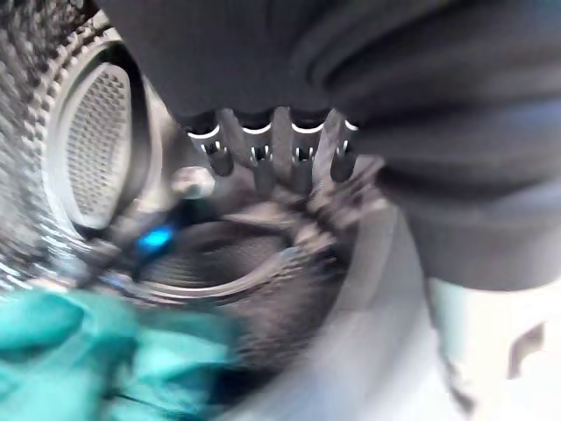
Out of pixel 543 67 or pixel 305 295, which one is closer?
pixel 543 67

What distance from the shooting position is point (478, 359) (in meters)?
0.082

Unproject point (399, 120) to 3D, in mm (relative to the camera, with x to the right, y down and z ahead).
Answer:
(25, -24, 61)

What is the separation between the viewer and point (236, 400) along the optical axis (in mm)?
148

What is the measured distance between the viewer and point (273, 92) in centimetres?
7.3

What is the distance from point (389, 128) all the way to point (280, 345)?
0.125 metres

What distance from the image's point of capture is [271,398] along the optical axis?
149 millimetres

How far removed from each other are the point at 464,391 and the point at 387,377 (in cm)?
6.1

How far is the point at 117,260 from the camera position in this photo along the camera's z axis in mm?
171

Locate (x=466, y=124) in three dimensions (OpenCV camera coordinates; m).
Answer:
(0.033, -0.019, 0.051)

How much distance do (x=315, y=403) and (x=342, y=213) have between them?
0.105 meters

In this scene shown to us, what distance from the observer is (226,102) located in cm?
7.8

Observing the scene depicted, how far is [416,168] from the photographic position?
64 mm

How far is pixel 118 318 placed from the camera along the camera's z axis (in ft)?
0.520

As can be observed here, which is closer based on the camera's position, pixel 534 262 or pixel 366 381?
pixel 534 262

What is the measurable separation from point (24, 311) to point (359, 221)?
18.4 centimetres

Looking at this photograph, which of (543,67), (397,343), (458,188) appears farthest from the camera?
(397,343)
